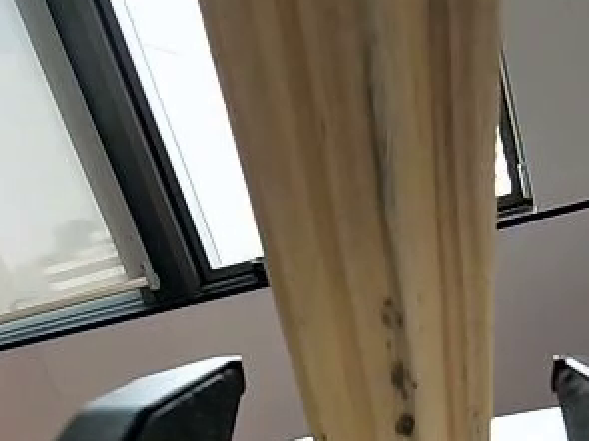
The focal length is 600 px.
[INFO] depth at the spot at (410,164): 0.088 meters.
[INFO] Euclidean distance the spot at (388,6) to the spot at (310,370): 0.055 meters.
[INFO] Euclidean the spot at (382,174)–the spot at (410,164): 0.004 meters.
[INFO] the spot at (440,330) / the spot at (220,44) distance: 0.051 meters.
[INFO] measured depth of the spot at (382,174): 0.089 meters.
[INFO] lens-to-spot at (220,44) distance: 0.090 meters.
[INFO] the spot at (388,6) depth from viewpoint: 0.083 meters.
